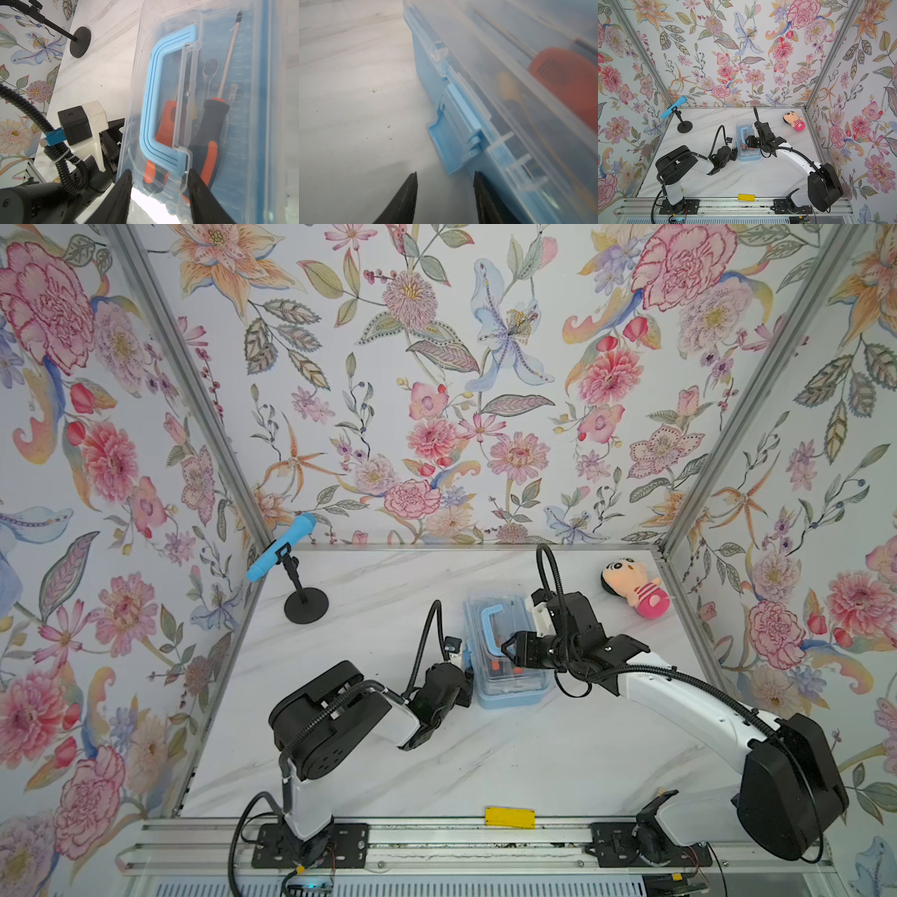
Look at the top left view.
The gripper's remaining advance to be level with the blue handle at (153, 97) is 6 centimetres.
